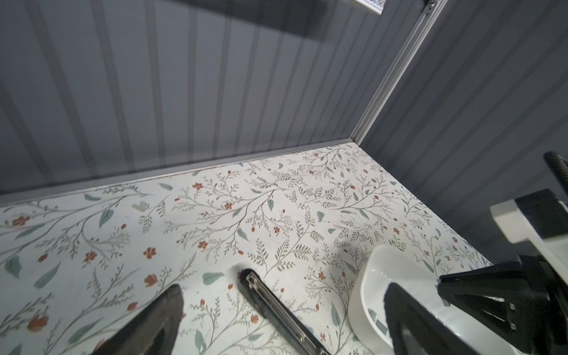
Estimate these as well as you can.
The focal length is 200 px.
Seen from the camera, the long black stapler at (275, 314) lies at a depth of 280 mm.
Weighing the surface at (142, 231) against the surface at (502, 287) for camera distance, the nearer is the surface at (502, 287).
The straight-line distance between the long black stapler at (275, 314) and the surface at (502, 287) is 254 mm.
Depth comparison of the surface at (512, 307) and the surface at (82, 220): the farther is the surface at (82, 220).
The camera sees the surface at (441, 66) at a depth of 609 mm.
